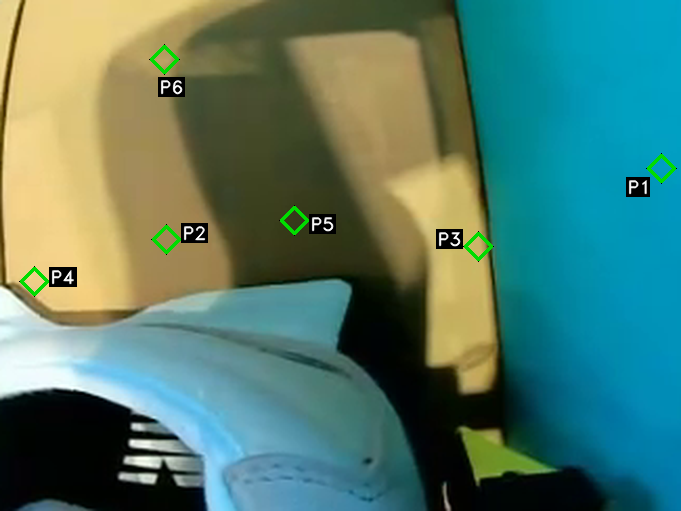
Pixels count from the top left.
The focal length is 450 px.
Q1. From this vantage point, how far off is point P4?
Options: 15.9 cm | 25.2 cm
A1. 15.9 cm

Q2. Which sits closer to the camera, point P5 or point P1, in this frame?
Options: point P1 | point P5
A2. point P1

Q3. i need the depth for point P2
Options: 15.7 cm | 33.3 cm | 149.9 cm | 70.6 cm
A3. 15.7 cm

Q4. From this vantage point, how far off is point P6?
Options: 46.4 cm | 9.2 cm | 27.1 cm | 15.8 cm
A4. 15.8 cm

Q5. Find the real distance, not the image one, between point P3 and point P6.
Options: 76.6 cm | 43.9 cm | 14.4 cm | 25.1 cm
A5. 14.4 cm

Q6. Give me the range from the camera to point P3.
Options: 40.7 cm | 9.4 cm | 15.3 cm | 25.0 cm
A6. 15.3 cm

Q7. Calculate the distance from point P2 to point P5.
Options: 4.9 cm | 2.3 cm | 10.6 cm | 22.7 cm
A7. 4.9 cm

